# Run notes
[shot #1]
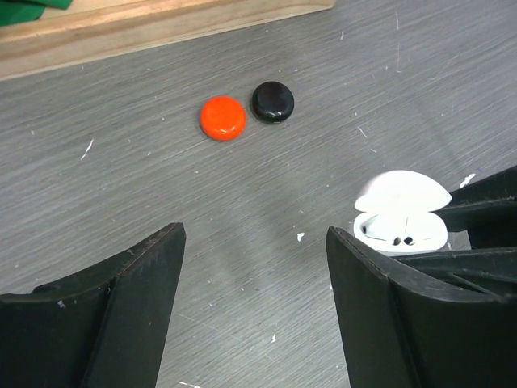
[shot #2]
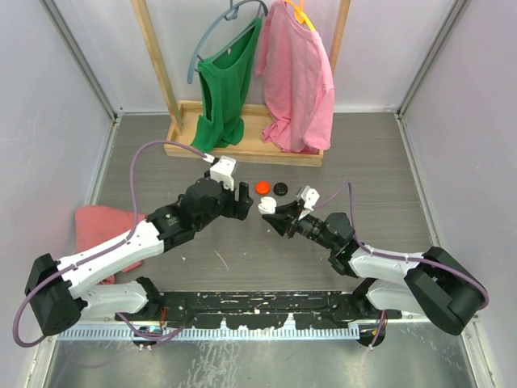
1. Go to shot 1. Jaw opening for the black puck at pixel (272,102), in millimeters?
48 mm
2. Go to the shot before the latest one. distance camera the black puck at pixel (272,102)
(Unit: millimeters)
353 mm
